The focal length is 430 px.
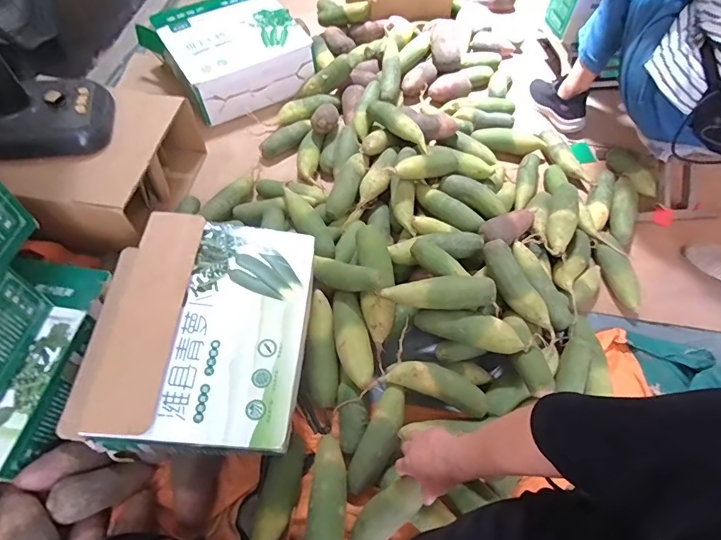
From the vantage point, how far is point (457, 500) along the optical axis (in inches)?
26.05

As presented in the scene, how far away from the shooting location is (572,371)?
79.3cm

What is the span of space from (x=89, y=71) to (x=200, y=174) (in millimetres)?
514

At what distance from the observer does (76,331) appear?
76.1cm

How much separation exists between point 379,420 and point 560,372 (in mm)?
368

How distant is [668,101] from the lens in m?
0.862

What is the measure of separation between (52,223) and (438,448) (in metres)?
0.881

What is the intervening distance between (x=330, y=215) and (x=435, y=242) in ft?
0.824

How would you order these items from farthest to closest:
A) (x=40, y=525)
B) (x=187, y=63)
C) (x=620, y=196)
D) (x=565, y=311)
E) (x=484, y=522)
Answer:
(x=187, y=63), (x=620, y=196), (x=565, y=311), (x=40, y=525), (x=484, y=522)

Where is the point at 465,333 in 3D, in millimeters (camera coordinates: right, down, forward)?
(193, 116, 767)

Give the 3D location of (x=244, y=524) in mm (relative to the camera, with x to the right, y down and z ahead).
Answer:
(-194, 430, 717)

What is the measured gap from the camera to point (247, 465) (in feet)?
2.487

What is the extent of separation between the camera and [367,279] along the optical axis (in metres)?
0.791

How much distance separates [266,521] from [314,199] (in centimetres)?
66.4

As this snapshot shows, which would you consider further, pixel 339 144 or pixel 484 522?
pixel 339 144

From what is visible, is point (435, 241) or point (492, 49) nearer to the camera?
point (435, 241)

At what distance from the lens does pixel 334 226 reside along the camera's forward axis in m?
0.979

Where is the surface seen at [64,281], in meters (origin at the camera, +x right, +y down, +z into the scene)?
(-0.550, 0.022, 0.821)

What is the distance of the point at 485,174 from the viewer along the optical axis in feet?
3.382

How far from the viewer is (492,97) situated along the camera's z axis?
4.197ft

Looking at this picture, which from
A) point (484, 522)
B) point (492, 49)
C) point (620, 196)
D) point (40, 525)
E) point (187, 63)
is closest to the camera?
point (484, 522)

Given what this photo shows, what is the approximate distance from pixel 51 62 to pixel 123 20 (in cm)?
36.7

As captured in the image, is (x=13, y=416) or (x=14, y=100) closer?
(x=13, y=416)
